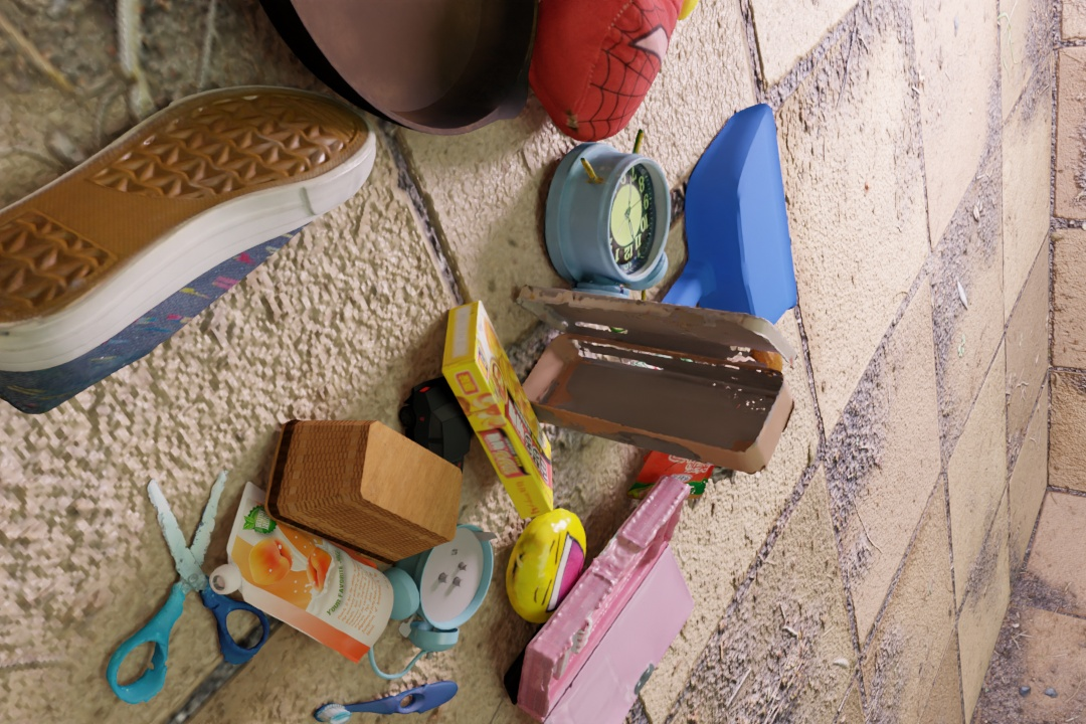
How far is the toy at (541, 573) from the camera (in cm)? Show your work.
Edge pixels: (575, 514), (516, 612)
Physical size ≈ 9.5 cm
Size in pixels = sqrt((575 - 516)^2 + (612 - 514)^2) = 114 px
Focal length ≈ 920 px
Depth = focal length * physical size / size in pixels = 920 * 9.5 / 114 = 76.7 cm
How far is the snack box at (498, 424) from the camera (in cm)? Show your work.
Edge pixels: (451, 309), (549, 511)
Physical size ≈ 16.3 cm
Size in pixels = sqrt((549 - 451)^2 + (511 - 309)^2) = 225 px
Depth = focal length * physical size / size in pixels = 920 * 16.3 / 225 = 66.6 cm
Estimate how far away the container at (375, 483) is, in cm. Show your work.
Edge pixels: (276, 451), (457, 521)
Physical size ≈ 11.9 cm
Size in pixels = sqrt((457 - 276)^2 + (521 - 451)^2) = 194 px
Depth = focal length * physical size / size in pixels = 920 * 11.9 / 194 = 56.4 cm
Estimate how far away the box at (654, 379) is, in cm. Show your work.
Edge pixels: (528, 374), (793, 411)
Physical size ≈ 19.7 cm
Size in pixels = sqrt((793 - 528)^2 + (411 - 374)^2) = 268 px
Depth = focal length * physical size / size in pixels = 920 * 19.7 / 268 = 67.6 cm
